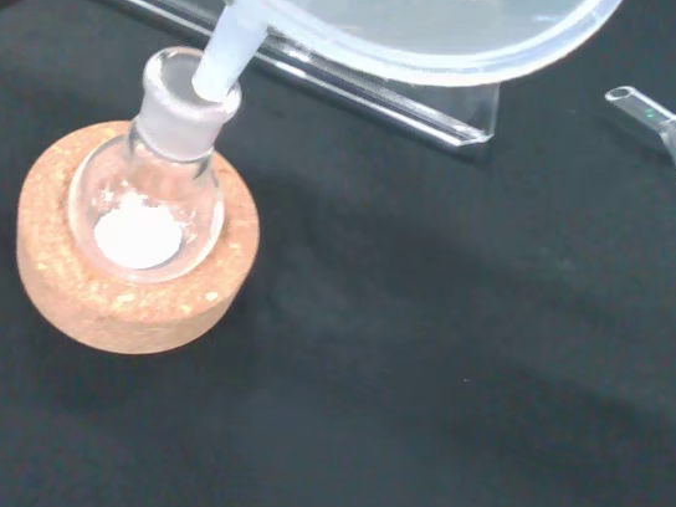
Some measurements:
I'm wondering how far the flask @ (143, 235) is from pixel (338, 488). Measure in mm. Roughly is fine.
About 112 mm.
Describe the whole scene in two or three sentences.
A round-bottomed glass flask holding a white substance sits on a ring-shaped cork stand on a dark surface. The stem of a translucent white funnel goes into the flask's neck. Behind it is a clear, transparent piece with a straight edge, and part of a clear tube-like item shows at the right.
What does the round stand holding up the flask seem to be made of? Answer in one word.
Cork
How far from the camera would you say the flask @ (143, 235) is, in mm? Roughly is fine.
Depth: 244 mm.
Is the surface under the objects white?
No, it's dark.
